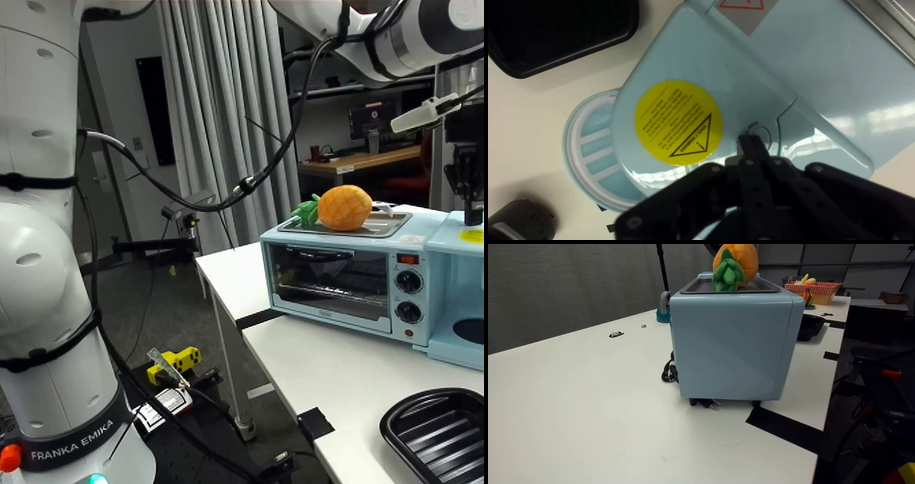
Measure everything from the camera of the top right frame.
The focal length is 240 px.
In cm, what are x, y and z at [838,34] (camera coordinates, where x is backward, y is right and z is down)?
(-15.0, 8.3, -5.3)

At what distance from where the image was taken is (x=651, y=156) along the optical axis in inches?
7.37

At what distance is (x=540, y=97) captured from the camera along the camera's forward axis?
0.413 metres

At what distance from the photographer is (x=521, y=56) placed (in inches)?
14.69

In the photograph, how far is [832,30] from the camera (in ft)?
0.492

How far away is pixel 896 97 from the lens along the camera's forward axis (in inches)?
6.15

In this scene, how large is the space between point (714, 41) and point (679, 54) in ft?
0.080

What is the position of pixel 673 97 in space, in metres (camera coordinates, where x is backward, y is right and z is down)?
(-0.170, -0.020, -0.016)

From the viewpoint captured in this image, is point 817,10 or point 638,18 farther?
point 638,18

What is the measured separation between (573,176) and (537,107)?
27.0cm

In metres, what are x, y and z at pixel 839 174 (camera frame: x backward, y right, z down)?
(-0.116, 0.065, 0.025)

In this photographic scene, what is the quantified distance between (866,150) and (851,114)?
0.094ft

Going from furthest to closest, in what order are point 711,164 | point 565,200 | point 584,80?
point 565,200 → point 584,80 → point 711,164

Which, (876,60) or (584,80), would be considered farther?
(584,80)

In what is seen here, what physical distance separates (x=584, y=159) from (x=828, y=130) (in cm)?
20.4

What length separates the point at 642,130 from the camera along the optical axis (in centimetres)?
18.2

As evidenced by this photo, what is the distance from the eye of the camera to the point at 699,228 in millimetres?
113

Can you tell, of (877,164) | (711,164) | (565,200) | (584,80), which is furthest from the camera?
(565,200)

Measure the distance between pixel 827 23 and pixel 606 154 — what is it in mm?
211

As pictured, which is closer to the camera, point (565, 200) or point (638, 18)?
point (638, 18)

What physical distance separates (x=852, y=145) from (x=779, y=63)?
0.077 metres

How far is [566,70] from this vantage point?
394 millimetres

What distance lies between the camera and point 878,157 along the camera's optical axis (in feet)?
0.555
